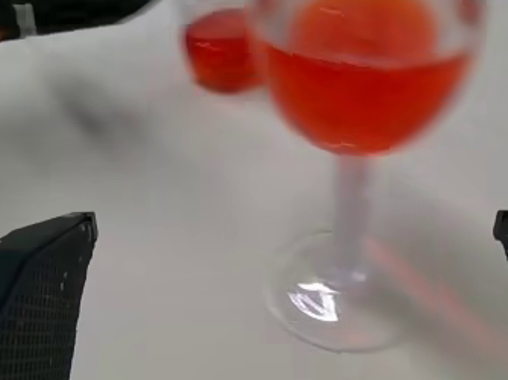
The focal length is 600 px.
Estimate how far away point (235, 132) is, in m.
0.361
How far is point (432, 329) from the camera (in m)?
0.247
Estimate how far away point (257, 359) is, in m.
0.241
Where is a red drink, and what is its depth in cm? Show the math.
Location: (219, 41)
Endpoints: (212, 13), (228, 91)
Span in the image = √((228 - 212)² + (91 - 13)²) = 80 px
Actual span ≈ 5.2 cm
Depth = focal length × actual span / span in the image = 600 × 5.2 / 80 = 39.0 cm
